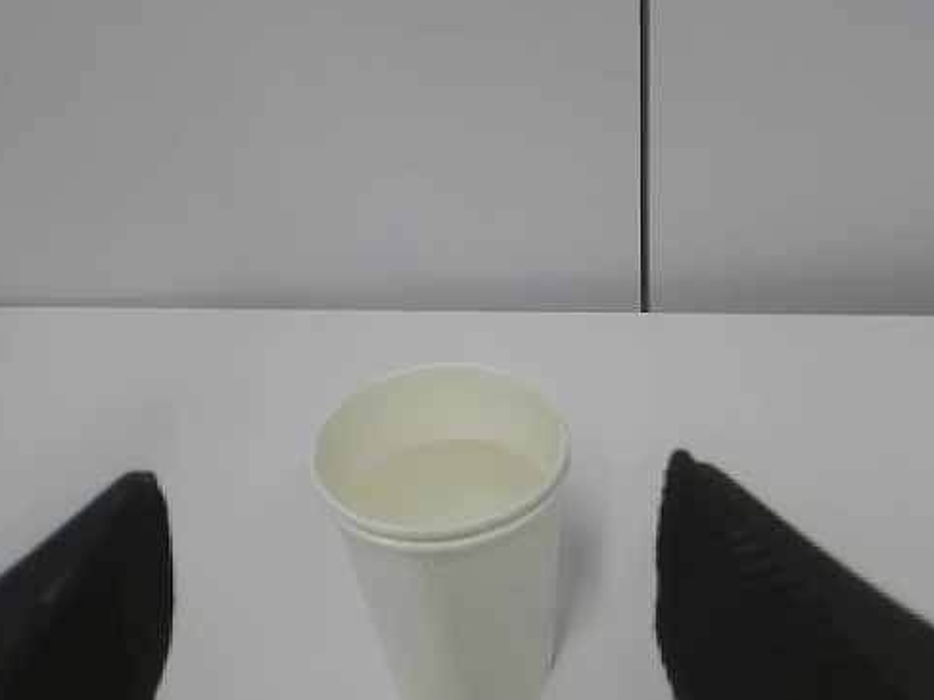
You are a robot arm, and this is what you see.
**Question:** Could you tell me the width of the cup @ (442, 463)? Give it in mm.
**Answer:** 58 millimetres.

